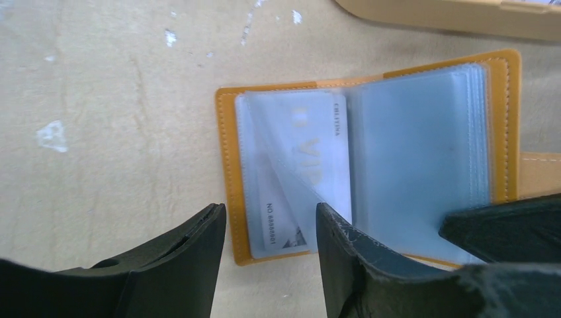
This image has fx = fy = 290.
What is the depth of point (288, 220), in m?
0.163
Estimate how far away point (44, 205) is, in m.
0.160
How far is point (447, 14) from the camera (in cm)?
13.0
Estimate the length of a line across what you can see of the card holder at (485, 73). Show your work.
Actual span ≈ 14.0 cm
Opposite edges: (226, 188), (518, 153)
Span in pixels = √((518 - 226)² + (188 - 153)²) = 294 px
